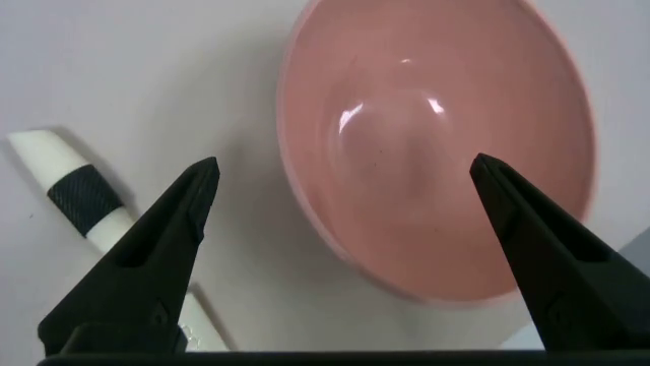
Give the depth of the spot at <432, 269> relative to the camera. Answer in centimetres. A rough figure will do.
16
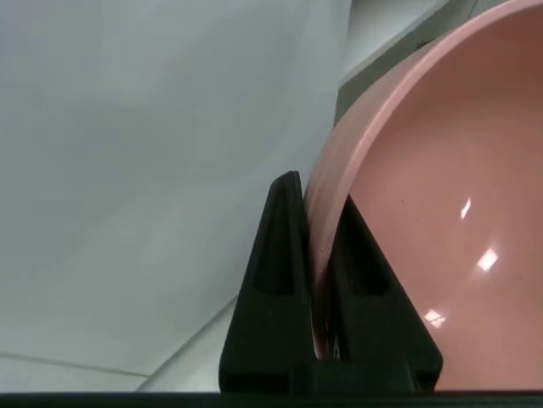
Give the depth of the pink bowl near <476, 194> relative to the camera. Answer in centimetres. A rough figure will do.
16
